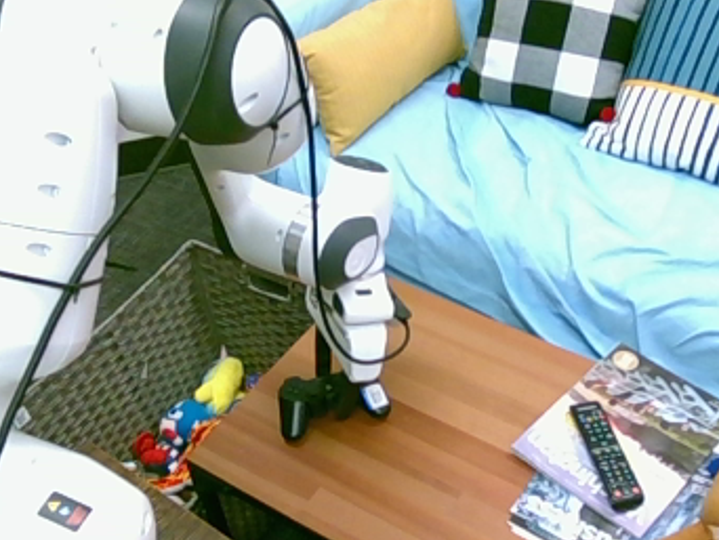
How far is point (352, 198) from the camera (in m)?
0.974
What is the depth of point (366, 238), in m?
0.961
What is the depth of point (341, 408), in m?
1.151
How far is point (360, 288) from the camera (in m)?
1.056
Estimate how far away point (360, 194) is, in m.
0.983
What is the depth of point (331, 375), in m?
1.230
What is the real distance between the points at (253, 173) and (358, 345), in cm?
31.4
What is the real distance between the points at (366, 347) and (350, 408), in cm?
13.6
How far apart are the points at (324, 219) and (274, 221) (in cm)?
5.8
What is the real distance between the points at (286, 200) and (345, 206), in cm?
6.7
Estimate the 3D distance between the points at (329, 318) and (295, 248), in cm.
20.1
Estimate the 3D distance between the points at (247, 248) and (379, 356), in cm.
21.1
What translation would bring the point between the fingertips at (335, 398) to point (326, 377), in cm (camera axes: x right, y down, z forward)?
-1.4, -2.9, 2.6
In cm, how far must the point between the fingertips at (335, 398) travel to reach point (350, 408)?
5.3
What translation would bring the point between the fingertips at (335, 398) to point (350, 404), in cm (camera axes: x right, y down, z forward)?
2.4, 0.6, -5.2
